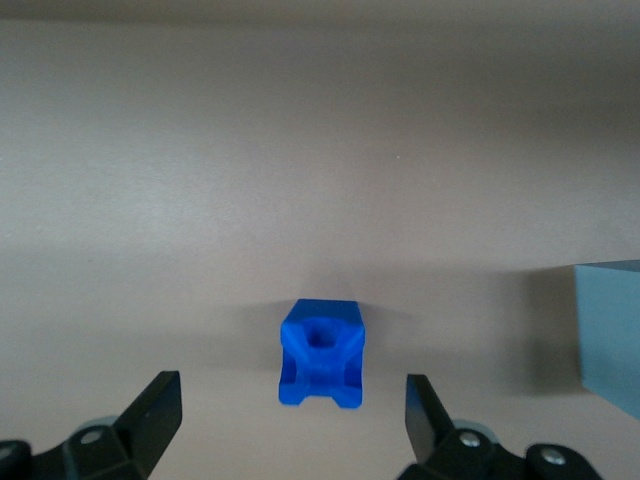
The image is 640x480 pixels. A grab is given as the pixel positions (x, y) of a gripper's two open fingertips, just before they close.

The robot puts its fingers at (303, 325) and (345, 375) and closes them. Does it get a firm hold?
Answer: No

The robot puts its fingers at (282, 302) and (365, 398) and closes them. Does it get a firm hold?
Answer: Yes

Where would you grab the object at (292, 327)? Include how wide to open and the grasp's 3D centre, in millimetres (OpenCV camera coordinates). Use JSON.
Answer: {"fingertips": [[266, 346], [380, 355]], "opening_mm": 67, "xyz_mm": [-1, 65, 226]}

